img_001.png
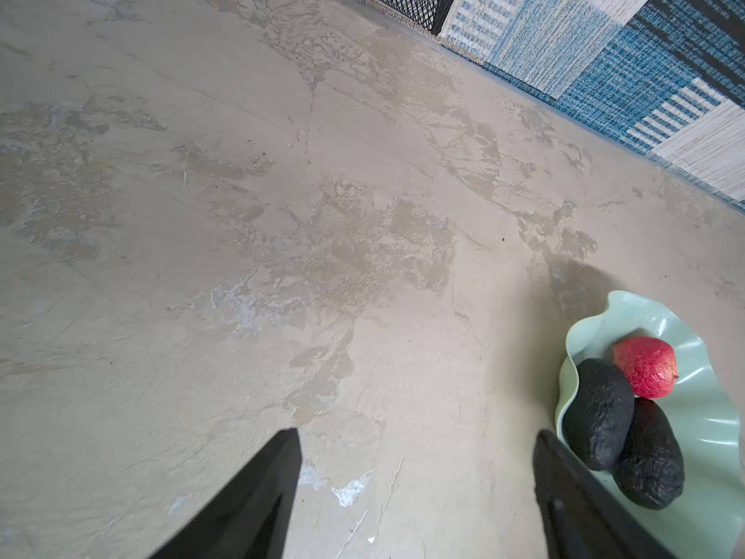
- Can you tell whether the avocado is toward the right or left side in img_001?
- Right
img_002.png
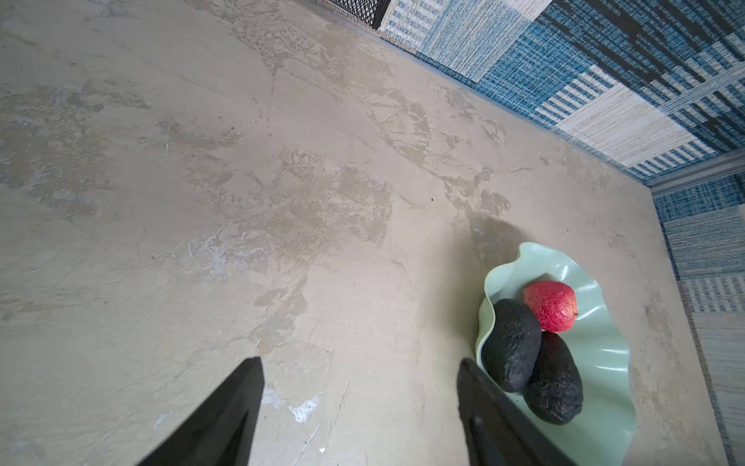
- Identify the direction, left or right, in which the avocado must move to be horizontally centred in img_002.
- Left
